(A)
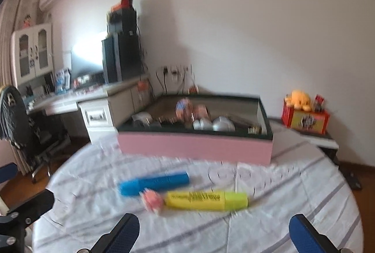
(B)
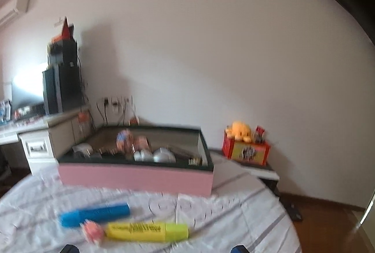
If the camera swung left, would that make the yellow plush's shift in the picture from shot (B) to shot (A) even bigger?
yes

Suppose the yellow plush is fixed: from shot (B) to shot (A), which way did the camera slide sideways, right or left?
left

